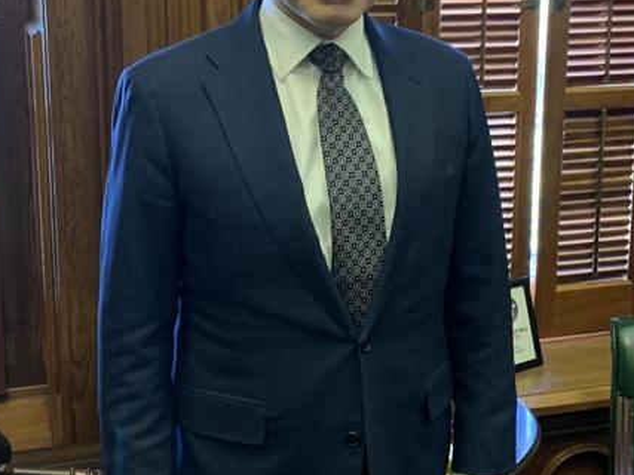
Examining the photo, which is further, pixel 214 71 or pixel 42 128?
pixel 42 128

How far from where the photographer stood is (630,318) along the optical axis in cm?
185

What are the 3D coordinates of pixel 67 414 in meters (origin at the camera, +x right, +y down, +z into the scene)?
(-0.43, 0.31, 1.93)

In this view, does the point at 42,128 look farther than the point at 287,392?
Yes

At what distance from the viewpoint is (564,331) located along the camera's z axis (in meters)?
2.41

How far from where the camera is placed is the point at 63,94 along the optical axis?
1763mm

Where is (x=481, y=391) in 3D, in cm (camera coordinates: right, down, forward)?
(20, 19, 135)

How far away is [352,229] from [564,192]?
1.22 m

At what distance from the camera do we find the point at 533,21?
2197 millimetres

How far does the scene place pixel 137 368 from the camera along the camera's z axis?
1187 millimetres

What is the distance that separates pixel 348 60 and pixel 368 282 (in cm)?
26

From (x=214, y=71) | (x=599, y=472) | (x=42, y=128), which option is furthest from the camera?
(x=599, y=472)

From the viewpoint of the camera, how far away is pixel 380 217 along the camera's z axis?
1.21 m

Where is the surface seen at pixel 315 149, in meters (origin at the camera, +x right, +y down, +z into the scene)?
(0.00, -0.10, 1.21)

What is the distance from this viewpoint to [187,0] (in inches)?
69.1

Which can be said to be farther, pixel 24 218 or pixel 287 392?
pixel 24 218

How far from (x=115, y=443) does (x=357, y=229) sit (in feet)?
1.15

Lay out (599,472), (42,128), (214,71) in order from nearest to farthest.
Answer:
(214,71), (42,128), (599,472)

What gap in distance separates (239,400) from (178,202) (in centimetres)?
23

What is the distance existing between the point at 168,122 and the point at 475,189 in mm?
391

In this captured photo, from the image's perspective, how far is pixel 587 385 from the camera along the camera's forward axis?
7.27ft

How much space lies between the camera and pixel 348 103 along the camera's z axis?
123 centimetres

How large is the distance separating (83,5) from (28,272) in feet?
1.91
